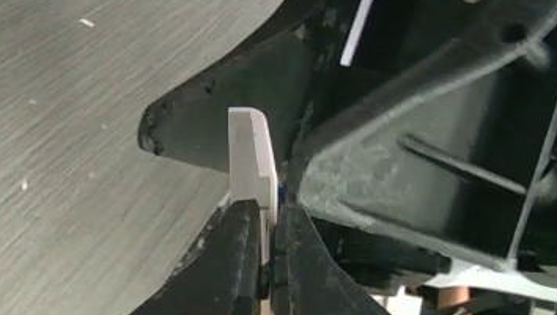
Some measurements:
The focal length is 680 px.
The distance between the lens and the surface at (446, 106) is 186mm.
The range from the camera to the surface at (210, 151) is 206mm.
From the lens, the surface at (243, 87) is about 210mm away.
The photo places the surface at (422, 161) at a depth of 182mm.
